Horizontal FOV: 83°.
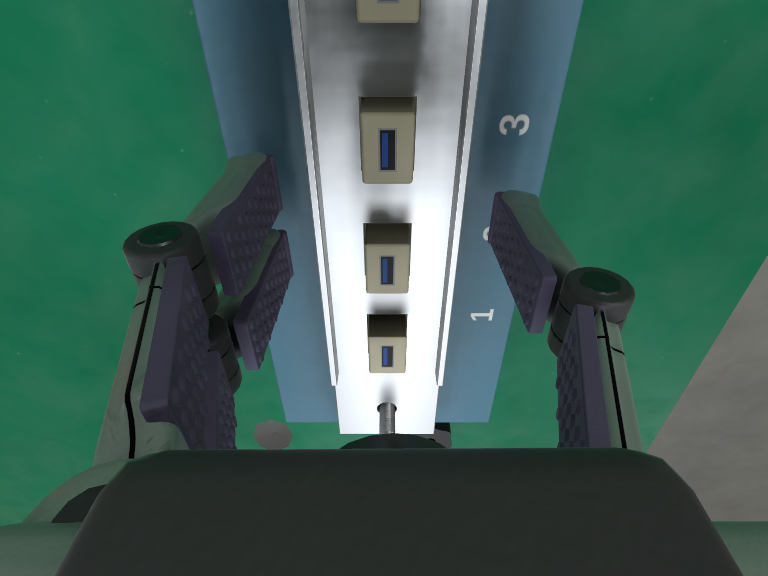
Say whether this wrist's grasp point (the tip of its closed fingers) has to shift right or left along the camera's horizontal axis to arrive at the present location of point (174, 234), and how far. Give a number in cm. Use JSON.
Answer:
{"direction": "left", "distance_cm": 4.4}

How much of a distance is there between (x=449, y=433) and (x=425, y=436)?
0.02m

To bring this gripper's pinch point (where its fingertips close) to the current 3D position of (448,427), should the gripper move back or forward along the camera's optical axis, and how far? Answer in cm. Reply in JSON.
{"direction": "forward", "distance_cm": 19.1}

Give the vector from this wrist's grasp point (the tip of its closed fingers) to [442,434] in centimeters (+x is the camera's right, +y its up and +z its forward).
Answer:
(4.2, -12.2, 19.0)

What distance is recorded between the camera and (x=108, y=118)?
0.21m

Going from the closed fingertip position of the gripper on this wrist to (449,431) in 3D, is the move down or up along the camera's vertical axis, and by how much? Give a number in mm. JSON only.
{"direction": "down", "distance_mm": 120}

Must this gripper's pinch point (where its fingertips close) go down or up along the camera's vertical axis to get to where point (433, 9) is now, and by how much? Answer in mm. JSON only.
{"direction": "up", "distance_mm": 63}

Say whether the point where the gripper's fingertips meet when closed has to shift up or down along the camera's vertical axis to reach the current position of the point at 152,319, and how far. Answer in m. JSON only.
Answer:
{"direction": "down", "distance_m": 0.019}

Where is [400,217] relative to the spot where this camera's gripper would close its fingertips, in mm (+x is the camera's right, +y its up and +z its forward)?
(5, 12, 28)

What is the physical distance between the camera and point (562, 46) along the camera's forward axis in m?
0.14

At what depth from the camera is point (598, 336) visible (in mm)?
85

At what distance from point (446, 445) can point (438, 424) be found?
0.02 metres

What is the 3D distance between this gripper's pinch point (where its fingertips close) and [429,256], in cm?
4.1

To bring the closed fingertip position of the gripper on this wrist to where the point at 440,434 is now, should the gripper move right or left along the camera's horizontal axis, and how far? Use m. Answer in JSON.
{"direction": "right", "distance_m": 0.041}

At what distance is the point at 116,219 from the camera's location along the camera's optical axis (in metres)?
0.24

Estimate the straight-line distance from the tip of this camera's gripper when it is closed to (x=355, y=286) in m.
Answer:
0.05

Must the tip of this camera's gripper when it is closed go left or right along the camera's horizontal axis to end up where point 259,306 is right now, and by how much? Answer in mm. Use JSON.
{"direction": "left", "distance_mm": 35}

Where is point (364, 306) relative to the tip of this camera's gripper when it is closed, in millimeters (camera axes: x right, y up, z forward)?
(-9, -22, 53)

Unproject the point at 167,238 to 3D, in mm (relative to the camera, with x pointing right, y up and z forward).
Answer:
(-44, 10, 88)

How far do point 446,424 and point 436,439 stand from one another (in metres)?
0.01
